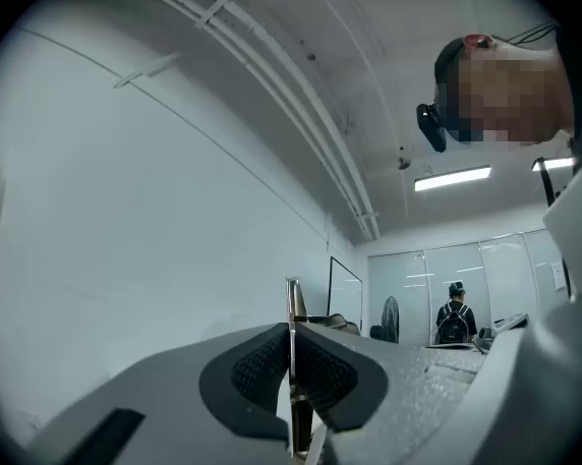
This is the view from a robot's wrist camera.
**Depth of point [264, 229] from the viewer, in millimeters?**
1233 mm

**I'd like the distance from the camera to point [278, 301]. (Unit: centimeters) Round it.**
117 cm

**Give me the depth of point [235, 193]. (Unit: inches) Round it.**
43 in

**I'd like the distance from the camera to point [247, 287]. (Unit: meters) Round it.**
0.98 m

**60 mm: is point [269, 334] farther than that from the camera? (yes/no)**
Yes

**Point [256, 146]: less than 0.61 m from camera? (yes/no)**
No

